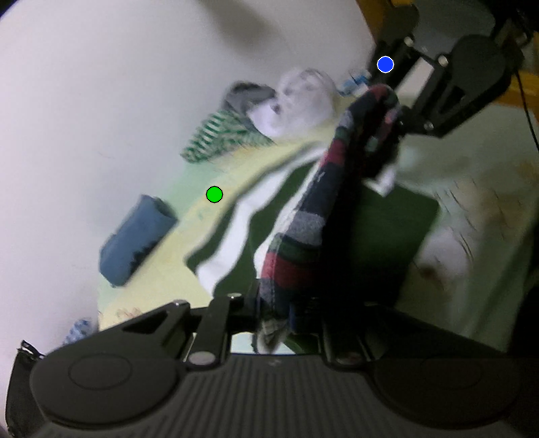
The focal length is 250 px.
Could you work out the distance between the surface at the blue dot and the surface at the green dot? approx. 15.6 in
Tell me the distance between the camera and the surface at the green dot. approx. 19.3 in
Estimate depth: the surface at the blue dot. approx. 6.8 in
